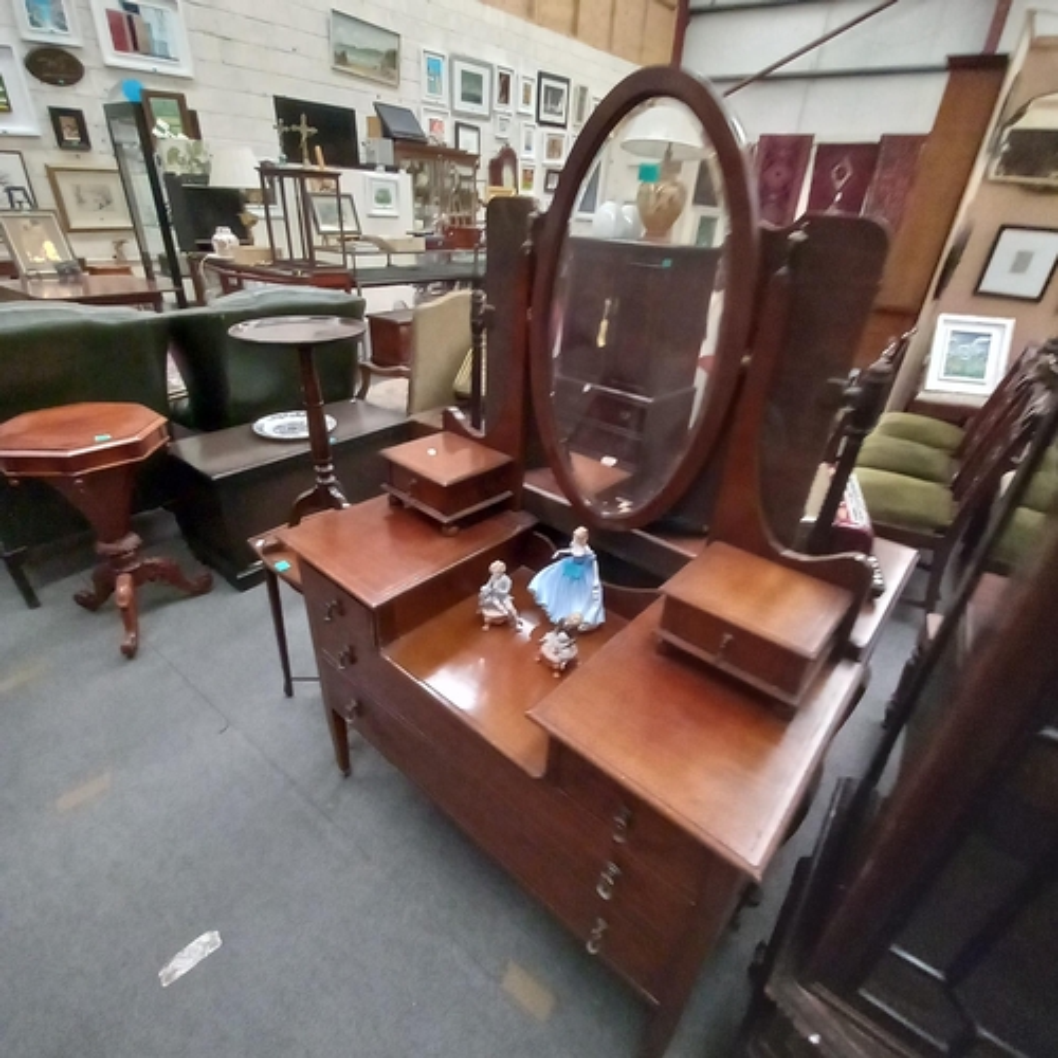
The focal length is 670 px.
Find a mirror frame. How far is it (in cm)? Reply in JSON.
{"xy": [733, 286], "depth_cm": 92.3}
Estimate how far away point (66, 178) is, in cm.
332.6
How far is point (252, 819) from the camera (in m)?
1.50
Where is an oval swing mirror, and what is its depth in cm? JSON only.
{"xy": [642, 297], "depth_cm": 110.1}
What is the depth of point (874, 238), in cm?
82.7
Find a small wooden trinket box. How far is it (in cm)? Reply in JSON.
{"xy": [754, 618], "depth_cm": 90.0}
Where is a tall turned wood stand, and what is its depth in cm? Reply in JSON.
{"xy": [309, 390], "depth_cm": 148.2}
